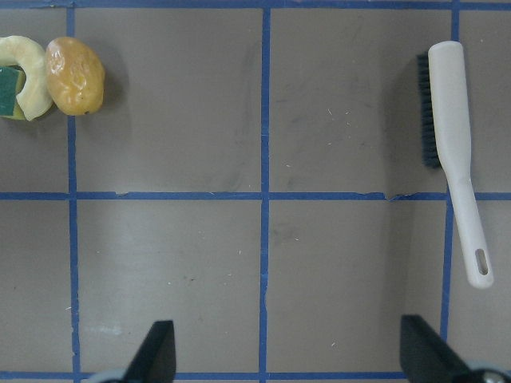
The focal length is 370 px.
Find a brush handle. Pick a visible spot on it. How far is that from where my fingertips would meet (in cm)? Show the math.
Where the fingertips would meet: pixel (284, 326), depth ≈ 16.0 cm
Brush handle: pixel (448, 81), depth ≈ 41.1 cm
Forward = object depth - fingertip depth = 41.1 - 16.0 = 25.1 cm
Right of the fingertips ≈ 20.1 cm
Down from the fingertips ≈ -18.1 cm
Straight-line distance = √(forward² + right² + down²) = √(25.1² + 20.1² + (-18.1)²) = 36.9 cm
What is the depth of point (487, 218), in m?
0.475
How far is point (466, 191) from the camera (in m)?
0.409
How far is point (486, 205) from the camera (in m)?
0.474
